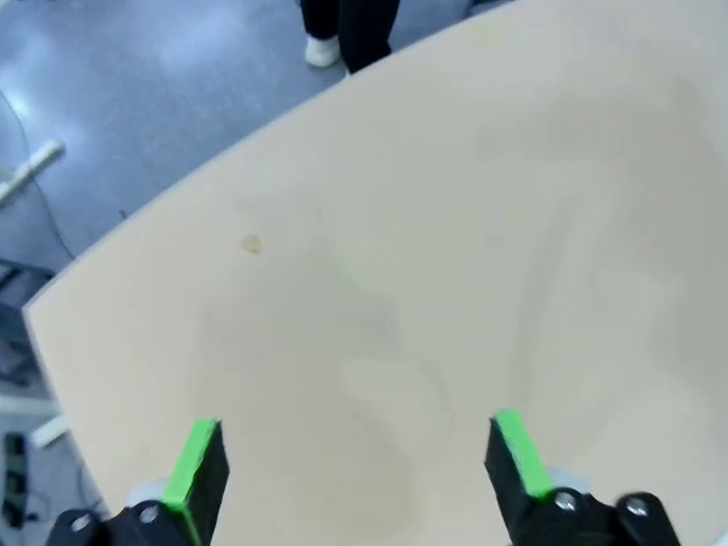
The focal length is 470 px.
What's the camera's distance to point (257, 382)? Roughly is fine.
About 39 centimeters.
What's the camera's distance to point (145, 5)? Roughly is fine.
About 174 centimeters.
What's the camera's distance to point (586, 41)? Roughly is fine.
About 46 centimeters.
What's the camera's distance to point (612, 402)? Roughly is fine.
About 36 centimeters.
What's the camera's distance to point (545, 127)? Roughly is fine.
About 43 centimeters.
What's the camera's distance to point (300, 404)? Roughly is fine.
About 38 centimeters.
